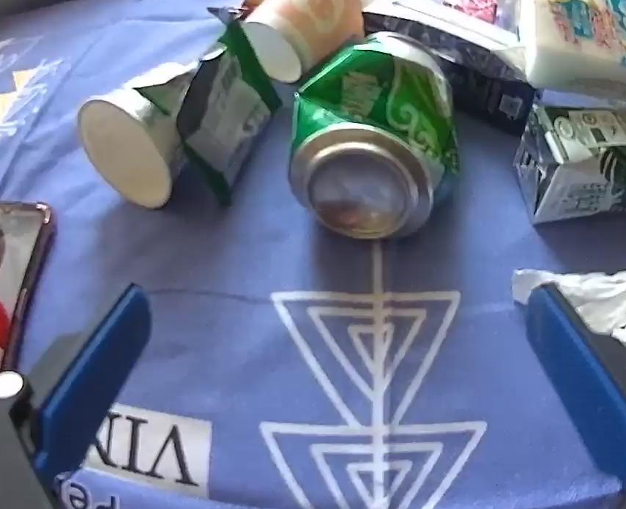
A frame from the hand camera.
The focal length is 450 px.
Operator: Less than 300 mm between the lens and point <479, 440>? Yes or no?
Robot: Yes
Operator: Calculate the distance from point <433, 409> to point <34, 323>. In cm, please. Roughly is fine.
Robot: Approximately 21 cm
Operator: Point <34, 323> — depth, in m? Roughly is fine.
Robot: Approximately 0.21 m
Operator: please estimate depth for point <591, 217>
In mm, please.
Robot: Approximately 219 mm
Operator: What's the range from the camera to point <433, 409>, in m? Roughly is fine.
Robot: Approximately 0.18 m
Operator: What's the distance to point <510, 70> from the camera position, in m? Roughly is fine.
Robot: Approximately 0.22 m
